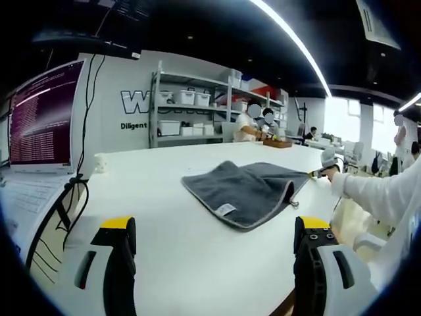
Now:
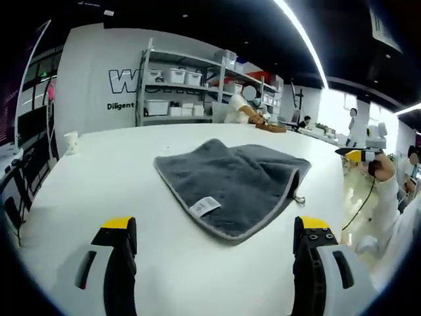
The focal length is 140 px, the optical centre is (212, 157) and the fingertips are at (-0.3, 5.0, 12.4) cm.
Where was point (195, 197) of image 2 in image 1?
[218, 204]
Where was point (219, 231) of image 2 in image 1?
[236, 223]
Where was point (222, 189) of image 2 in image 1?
[236, 198]
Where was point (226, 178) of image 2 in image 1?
[239, 190]
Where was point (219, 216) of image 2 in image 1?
[235, 215]
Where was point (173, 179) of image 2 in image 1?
[200, 193]
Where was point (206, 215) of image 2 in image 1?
[226, 215]
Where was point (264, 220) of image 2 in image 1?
[266, 217]
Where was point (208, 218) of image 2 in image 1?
[228, 216]
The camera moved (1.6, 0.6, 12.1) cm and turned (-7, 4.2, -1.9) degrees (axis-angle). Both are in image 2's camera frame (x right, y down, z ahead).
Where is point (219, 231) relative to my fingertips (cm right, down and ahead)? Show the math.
In image 1: (236, 223)
Lens distortion: small
With the camera's turn undone = (236, 223) rotated by (7, -4.2, 1.9) degrees = (223, 203)
Disparity in y = 203 - 231 = -28 px
Pixels from centre = 203 - 157 = 46 px
Depth = (focal length * move down - pixels from centre * move ahead) / disparity = (140 * 0.6 - 46 * 12.1) / (-28) = (84 - 556.6) / (-28) = -472.6 / (-28) = 16.9 cm
Right of the camera: about 0.9 cm
Down from the camera: about 9.9 cm
Offset = (right, down, depth) - fingertips = (0.9, 9.9, 16.9) - (-0.3, 5.0, 12.4) = (1.2, 4.9, 4.5) cm
Between the fingers? no
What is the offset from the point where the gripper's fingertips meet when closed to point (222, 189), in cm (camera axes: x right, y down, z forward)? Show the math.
In image 1: (236, 198)
Lens distortion: small
With the camera's turn undone = (236, 198) rotated by (7, -4.2, 1.9) degrees = (224, 180)
Disparity in y = 180 - 189 = -9 px, too small to triangulate
Depth: about 28.9 cm
Right of the camera: about 2.1 cm
Down from the camera: about 6.8 cm
Offset = (right, down, depth) - fingertips = (2.1, 6.8, 28.9) - (-0.3, 5.0, 12.4) = (2.4, 1.8, 16.5) cm
Between the fingers? no
